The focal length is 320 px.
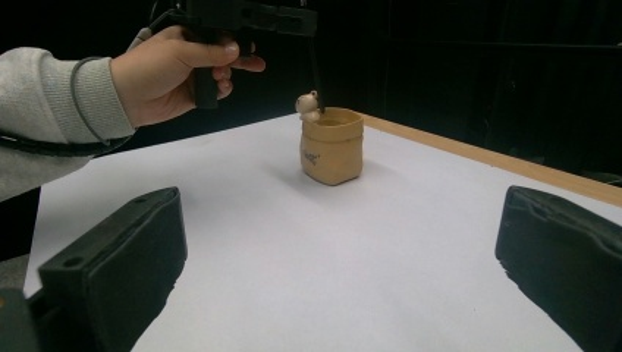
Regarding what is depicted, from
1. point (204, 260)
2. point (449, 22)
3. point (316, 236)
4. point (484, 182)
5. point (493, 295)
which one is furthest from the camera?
point (449, 22)

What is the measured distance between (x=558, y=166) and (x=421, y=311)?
209.7cm

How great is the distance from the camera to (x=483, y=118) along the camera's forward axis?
57.37 inches

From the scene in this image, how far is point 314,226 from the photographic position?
31.9cm

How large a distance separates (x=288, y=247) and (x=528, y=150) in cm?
213.3

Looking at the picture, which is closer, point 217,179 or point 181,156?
point 217,179

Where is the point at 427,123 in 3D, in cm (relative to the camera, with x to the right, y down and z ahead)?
(56.7, -25.1, 154.2)

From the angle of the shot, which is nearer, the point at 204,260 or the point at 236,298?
the point at 236,298

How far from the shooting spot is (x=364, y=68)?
1.451 metres

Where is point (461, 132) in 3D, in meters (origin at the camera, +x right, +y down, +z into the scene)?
(0.716, -0.204, 1.509)

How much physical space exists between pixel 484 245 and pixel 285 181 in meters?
0.233

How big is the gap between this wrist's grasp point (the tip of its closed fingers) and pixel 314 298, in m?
0.151

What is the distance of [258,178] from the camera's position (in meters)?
0.418

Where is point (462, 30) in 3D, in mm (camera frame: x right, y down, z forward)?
(631, -604, 1312)

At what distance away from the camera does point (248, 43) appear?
33.2 centimetres

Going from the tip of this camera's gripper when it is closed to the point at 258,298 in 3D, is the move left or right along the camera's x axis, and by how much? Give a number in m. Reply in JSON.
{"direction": "left", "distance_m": 0.047}

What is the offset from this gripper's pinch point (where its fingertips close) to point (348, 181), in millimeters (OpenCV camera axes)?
(39, 0, 291)

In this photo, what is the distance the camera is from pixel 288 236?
30.6 centimetres

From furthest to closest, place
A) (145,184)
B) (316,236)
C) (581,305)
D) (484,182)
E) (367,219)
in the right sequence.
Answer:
(145,184)
(484,182)
(367,219)
(316,236)
(581,305)

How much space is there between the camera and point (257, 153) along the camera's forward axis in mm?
497

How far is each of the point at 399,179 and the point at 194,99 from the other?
0.261m

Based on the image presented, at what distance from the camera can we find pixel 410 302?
230 mm

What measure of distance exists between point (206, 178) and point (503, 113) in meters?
1.433

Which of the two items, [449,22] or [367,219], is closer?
[367,219]

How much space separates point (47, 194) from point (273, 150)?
0.983 ft

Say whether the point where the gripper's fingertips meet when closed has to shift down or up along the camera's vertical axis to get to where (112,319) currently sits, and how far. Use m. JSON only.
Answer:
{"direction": "down", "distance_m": 0.020}

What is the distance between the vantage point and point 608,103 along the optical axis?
1.572 metres
